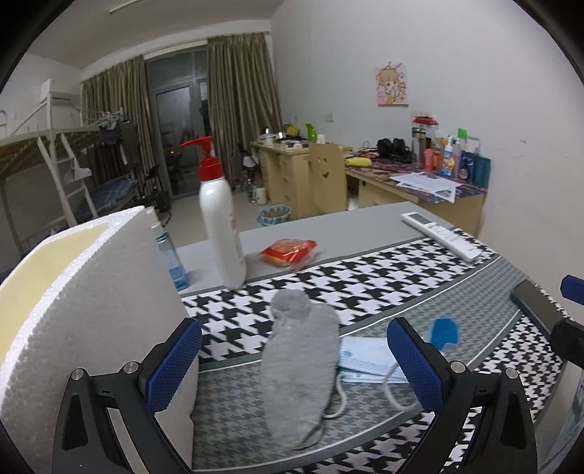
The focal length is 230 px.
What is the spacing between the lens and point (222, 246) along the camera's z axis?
0.259 metres

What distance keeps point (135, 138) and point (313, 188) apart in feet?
10.007

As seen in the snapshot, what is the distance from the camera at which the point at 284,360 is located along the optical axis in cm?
19.5

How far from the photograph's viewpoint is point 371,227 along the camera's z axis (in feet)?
1.389

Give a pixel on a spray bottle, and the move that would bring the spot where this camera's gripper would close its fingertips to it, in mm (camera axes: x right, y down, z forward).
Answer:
[172, 259], offset (-173, -27, 157)

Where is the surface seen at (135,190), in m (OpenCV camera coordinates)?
(-2.381, -0.949, 2.668)

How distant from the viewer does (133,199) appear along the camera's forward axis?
106.50 inches

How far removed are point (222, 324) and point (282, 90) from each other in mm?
3565

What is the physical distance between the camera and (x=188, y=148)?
3097 millimetres

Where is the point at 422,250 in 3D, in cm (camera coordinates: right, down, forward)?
(22.0, -0.6, 34.1)

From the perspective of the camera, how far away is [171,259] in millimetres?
285

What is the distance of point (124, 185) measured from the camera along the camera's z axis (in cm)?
243.2

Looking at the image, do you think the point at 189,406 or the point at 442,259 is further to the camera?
the point at 442,259

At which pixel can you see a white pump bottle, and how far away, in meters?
[219, 219], 0.243 meters

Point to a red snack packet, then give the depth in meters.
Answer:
(288, 252), 0.326 meters

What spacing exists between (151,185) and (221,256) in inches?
127.37

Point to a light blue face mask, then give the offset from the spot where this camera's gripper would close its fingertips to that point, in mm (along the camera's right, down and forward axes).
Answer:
(365, 359), offset (64, 60, 48)

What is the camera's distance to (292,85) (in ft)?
7.859

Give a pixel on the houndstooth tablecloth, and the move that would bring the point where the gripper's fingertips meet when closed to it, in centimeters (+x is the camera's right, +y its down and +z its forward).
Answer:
[365, 284], offset (9.5, 0.6, 15.4)

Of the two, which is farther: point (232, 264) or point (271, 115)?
point (271, 115)

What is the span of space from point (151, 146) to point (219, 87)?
1.397m

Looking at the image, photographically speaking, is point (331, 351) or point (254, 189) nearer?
point (331, 351)

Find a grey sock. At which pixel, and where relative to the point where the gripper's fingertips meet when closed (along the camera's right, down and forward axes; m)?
[299,365], offset (0.006, 0.067, 0.058)
